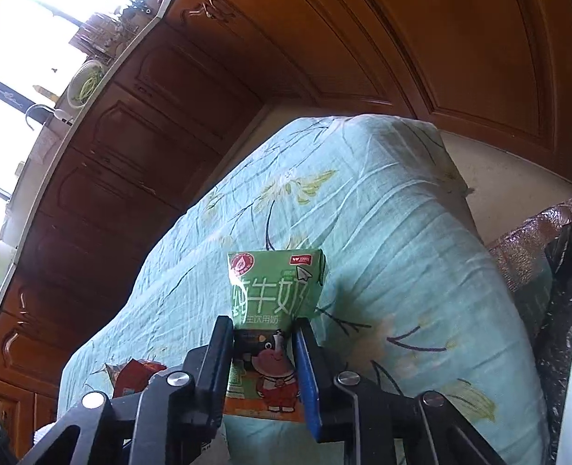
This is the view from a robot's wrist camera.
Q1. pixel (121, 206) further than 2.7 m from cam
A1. nope

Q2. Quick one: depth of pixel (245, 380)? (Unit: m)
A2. 0.106 m

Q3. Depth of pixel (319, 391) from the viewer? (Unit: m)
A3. 0.071 m

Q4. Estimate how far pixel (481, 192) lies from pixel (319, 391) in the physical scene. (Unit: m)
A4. 0.657 m

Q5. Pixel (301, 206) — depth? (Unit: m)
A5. 0.197 m

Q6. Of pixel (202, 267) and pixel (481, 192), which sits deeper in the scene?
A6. pixel (481, 192)

